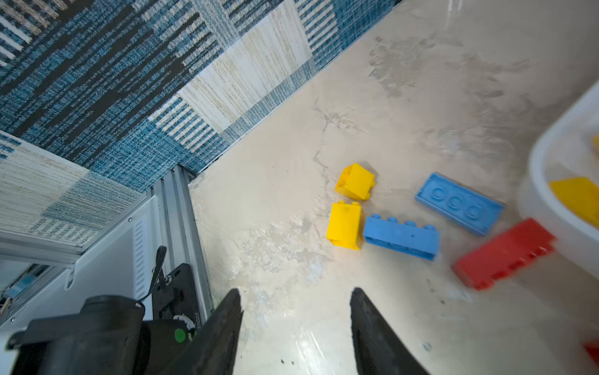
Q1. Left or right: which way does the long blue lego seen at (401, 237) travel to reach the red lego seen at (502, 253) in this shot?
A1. right

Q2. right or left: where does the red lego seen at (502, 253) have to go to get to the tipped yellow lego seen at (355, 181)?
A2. left

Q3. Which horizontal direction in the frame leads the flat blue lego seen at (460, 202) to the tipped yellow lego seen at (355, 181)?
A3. left

